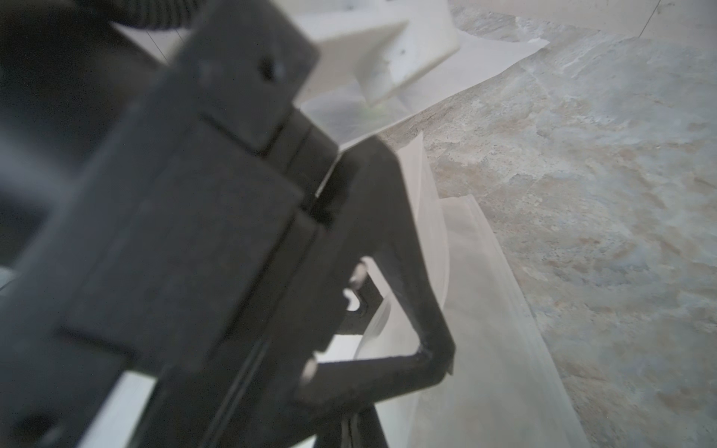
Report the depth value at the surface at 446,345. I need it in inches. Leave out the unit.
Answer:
3.6
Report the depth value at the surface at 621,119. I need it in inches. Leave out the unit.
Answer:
9.7
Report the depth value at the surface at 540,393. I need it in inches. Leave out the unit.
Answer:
6.2
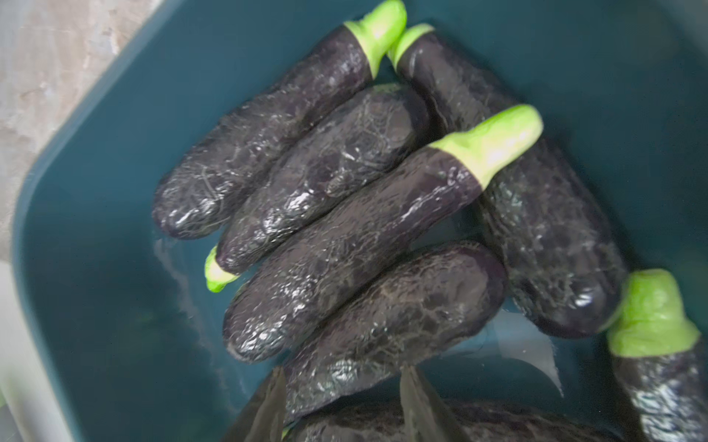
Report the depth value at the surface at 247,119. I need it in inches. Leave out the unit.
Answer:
5.1
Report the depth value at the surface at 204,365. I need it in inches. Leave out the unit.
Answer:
6.3
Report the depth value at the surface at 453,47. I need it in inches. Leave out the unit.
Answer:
4.3
